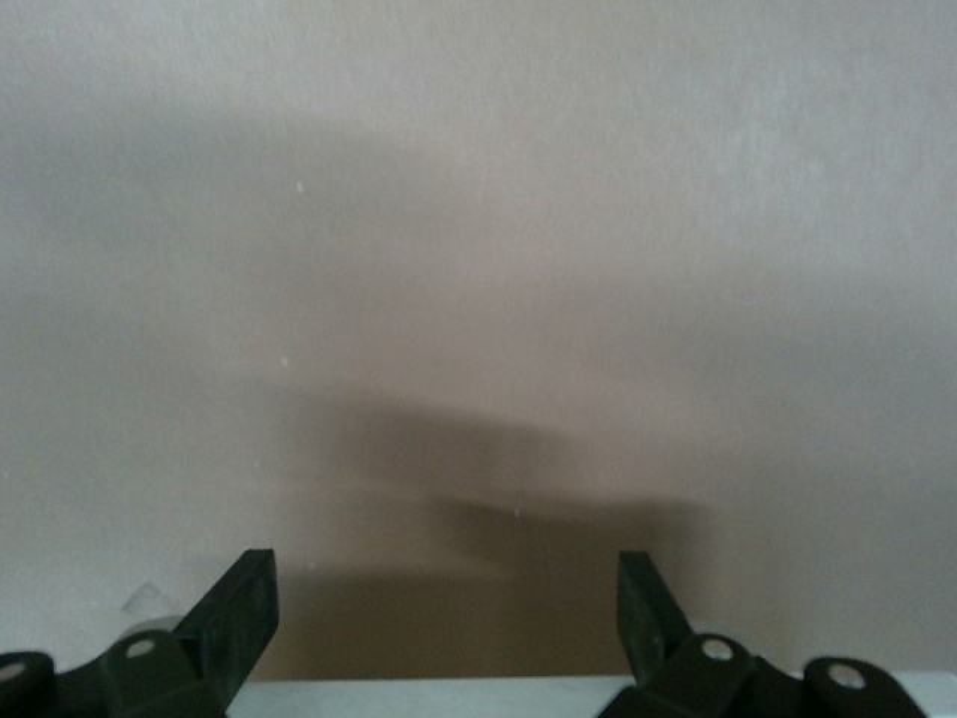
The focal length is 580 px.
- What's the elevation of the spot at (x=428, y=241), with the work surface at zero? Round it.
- 0 in
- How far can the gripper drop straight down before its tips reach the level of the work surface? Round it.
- 2 in
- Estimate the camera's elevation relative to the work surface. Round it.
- 7 in
